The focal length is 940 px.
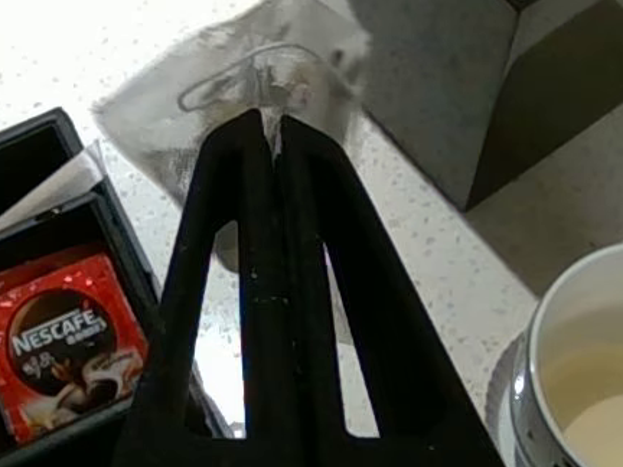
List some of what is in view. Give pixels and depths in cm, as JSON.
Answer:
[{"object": "tea bag", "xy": [237, 81], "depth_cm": 14.2}, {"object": "red coffee packet", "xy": [52, 343], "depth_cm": 37.2}]

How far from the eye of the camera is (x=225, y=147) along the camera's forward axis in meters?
0.13

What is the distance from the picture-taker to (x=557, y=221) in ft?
1.48

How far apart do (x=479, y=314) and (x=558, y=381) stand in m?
0.05

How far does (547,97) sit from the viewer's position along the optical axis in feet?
1.29

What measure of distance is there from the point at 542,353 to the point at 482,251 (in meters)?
0.09

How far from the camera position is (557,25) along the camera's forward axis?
0.34m

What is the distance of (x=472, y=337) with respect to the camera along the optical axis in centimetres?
42.3

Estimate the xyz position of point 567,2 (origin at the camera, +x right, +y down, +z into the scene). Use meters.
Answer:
(0.086, -0.080, 0.331)

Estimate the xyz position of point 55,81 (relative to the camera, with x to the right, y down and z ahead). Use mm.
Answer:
(-137, -81, 482)

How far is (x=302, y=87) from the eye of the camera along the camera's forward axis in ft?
0.46

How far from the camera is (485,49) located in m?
0.34

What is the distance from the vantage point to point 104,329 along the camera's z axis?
0.37m
